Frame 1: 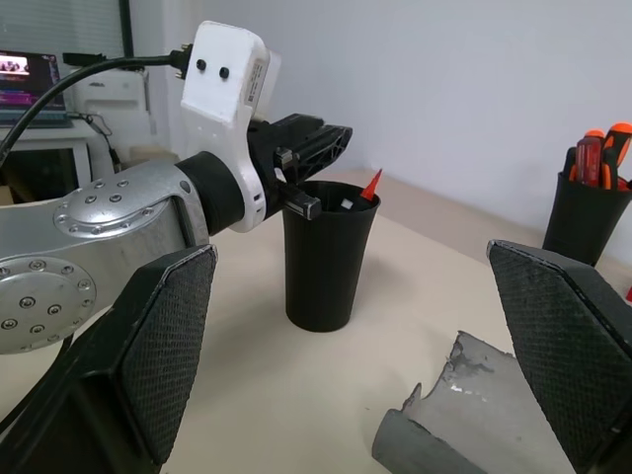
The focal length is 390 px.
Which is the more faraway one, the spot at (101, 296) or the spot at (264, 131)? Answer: spot at (264, 131)
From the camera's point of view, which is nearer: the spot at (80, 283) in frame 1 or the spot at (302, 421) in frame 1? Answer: spot at (80, 283) in frame 1
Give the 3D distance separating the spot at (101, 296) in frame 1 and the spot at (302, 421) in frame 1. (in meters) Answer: 0.146
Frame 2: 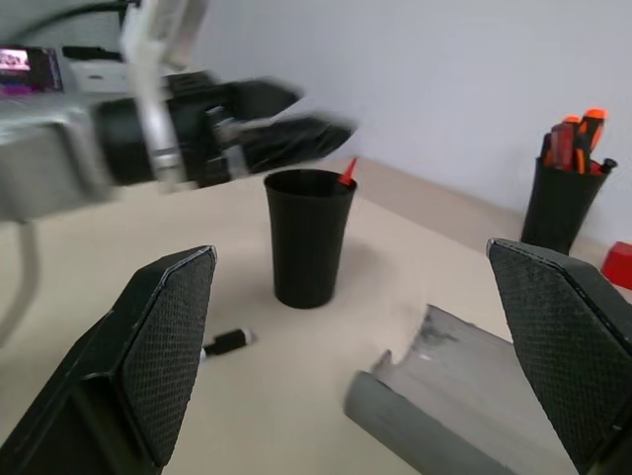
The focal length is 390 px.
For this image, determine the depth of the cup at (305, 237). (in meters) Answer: 0.317
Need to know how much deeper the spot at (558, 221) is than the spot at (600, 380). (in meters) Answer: 0.413
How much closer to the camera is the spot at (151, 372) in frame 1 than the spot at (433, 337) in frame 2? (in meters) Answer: 0.249
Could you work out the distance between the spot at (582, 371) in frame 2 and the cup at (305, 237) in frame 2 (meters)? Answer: 0.256
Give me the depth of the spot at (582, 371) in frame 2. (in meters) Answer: 0.067
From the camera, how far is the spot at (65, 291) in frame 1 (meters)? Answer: 0.163
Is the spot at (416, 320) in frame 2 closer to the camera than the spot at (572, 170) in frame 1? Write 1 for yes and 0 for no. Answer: 1
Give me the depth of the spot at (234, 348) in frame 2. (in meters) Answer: 0.295
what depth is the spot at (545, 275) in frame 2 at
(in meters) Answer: 0.079
